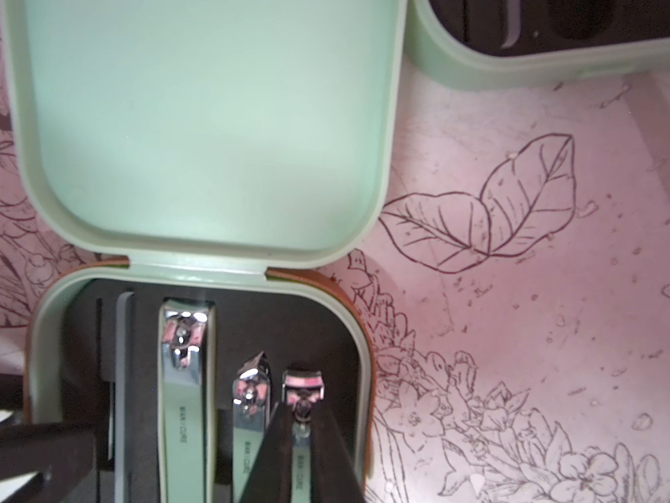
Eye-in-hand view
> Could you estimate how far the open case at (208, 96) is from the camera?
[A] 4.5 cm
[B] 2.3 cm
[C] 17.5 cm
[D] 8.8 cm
D
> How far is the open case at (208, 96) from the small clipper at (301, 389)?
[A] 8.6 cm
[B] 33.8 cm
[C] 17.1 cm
A
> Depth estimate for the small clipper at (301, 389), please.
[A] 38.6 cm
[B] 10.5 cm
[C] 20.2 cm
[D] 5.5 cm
B
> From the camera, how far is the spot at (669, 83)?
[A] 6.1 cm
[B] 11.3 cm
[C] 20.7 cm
B
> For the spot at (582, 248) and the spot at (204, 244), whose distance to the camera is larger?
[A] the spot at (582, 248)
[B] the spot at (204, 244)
A
